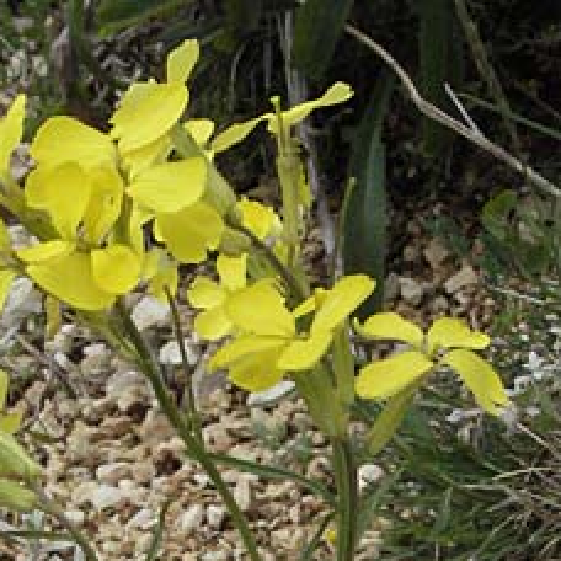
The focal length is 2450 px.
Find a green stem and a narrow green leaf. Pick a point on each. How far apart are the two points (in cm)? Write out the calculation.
Green stem: at (207, 468), depth ≈ 44.9 cm
Narrow green leaf: at (367, 198), depth ≈ 74.7 cm
Difference in the image plane ≈ 10.6 cm
Depth difference = 74.7 - 44.9 = 29.8 cm
Total distance = sqrt(difference in the image plane^2 + depth difference^2) = sqrt(10.6^2 + 29.8^2) = 31.6 cm
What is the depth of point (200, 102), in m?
0.842
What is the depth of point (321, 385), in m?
0.431
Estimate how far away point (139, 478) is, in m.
0.724
